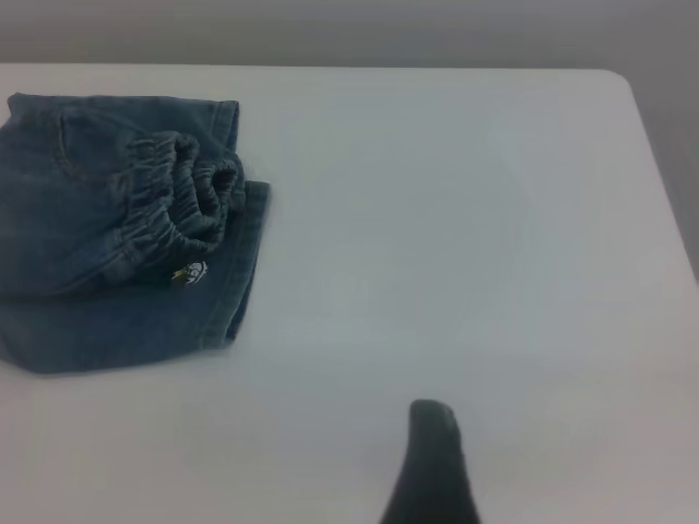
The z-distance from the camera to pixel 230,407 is 46 cm.
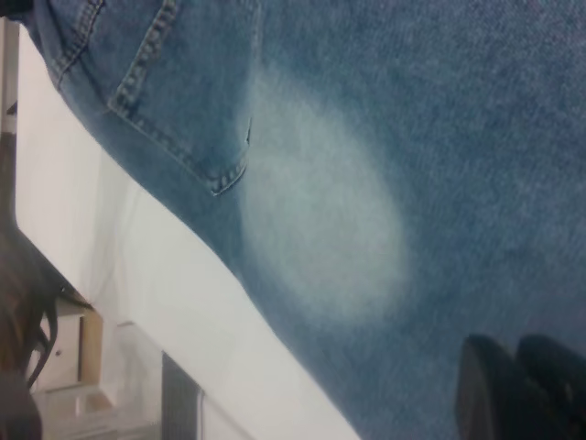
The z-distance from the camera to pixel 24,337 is 181 cm.
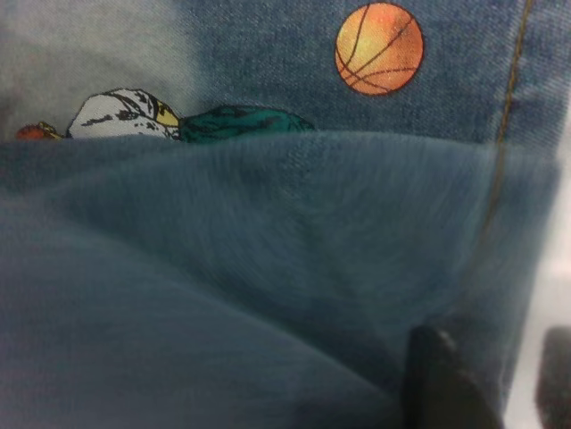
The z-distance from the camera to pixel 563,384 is 12 cm.
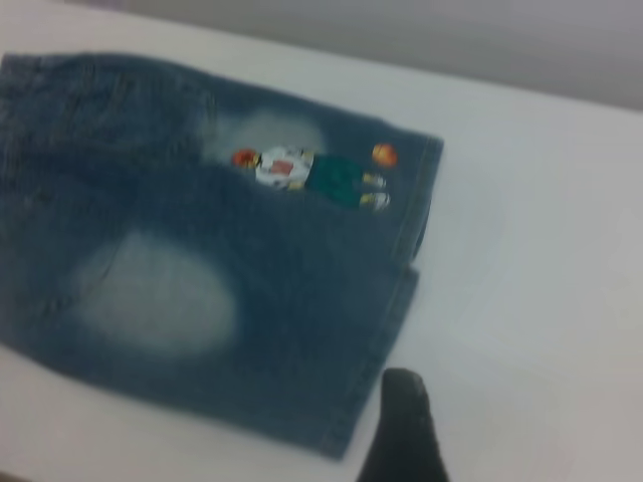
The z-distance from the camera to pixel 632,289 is 54 cm.
